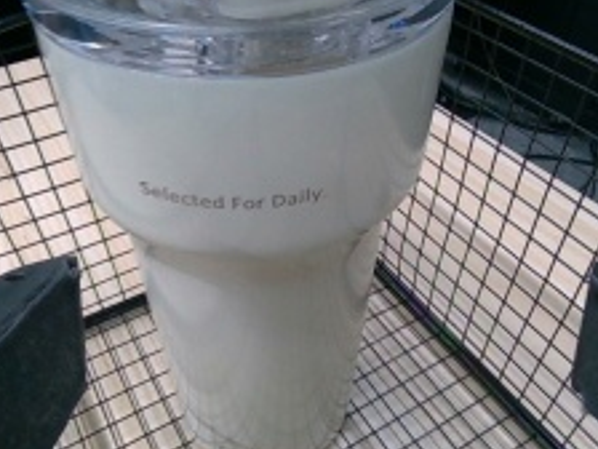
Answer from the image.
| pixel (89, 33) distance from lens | 11 cm. |
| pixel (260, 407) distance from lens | 20 cm. |
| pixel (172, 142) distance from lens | 12 cm. |
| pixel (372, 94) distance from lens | 12 cm. |
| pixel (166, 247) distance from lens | 14 cm. |
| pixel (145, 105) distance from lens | 11 cm. |
